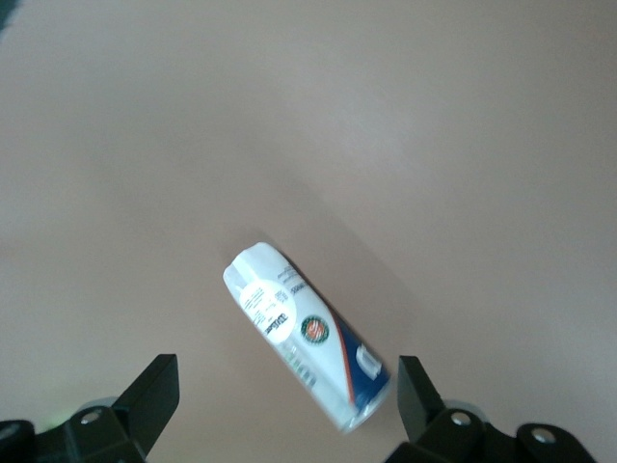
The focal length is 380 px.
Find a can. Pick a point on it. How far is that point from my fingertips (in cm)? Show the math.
Where the fingertips would meet: at (288, 377), depth ~ 16.4 cm
Can: at (345, 378), depth ~ 36.1 cm
Ahead = object depth - fingertip depth = 36.1 - 16.4 = 19.7 cm
Right of the fingertips ~ 4.3 cm
Down from the fingertips ~ 7.6 cm
Distance = sqrt(ahead**2 + right**2 + down**2) = sqrt(19.7**2 + 4.3**2 + 7.6**2) = 21.5 cm
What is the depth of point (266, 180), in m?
0.465
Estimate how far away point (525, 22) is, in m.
0.369
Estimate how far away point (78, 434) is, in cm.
9.8
